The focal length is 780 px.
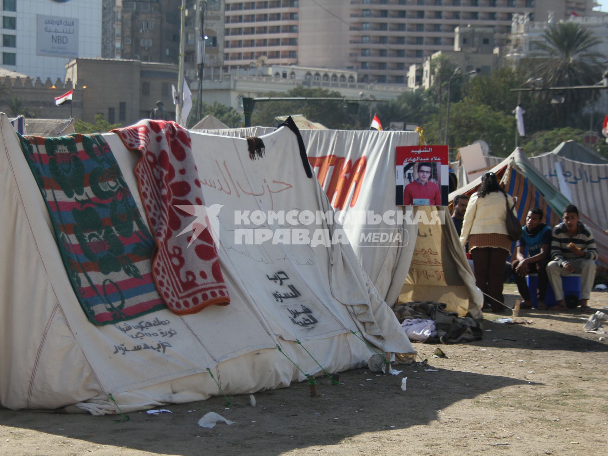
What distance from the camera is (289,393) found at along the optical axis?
6106 millimetres

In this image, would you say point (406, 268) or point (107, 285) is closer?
point (107, 285)

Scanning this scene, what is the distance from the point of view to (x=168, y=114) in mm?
74569

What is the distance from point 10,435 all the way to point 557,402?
3965 mm

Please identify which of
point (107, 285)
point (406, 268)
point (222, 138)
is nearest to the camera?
point (107, 285)

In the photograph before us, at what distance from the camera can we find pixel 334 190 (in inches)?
406

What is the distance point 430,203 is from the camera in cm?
946

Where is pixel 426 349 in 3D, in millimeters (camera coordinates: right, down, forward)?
(1290, 1277, 8181)

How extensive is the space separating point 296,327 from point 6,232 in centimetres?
250

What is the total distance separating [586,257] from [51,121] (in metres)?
10.0

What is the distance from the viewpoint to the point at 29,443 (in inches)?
178

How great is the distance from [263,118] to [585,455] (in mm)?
73160

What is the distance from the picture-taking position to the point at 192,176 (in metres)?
6.45

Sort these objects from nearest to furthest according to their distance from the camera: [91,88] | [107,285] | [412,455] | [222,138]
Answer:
[412,455]
[107,285]
[222,138]
[91,88]

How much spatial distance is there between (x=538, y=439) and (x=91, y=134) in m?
3.96

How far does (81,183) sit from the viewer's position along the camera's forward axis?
581cm

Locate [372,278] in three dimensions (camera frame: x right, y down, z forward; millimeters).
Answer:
(832, 606, 9410)

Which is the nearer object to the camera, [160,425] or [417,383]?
[160,425]

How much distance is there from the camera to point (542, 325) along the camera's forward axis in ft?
31.5

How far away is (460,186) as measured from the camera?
71.3ft

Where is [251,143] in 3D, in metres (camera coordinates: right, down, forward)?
(-0.50, -0.81, 7.43)

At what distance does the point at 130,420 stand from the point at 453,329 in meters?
4.52

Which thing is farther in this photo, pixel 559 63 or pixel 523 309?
pixel 559 63
